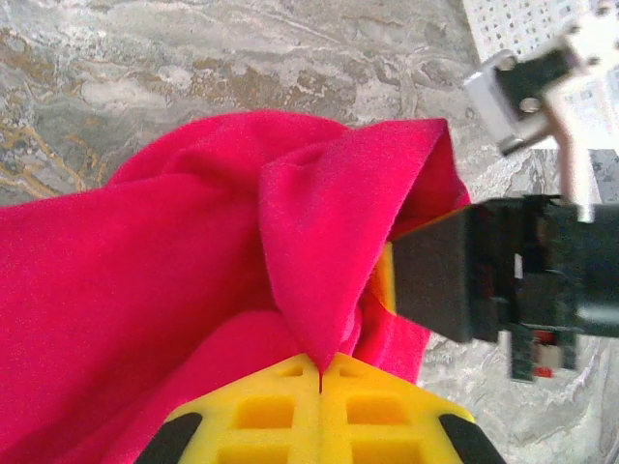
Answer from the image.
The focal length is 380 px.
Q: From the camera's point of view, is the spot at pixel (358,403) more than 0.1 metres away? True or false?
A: False
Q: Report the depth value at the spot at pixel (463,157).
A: 0.342 metres
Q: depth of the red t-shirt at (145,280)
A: 0.168 metres
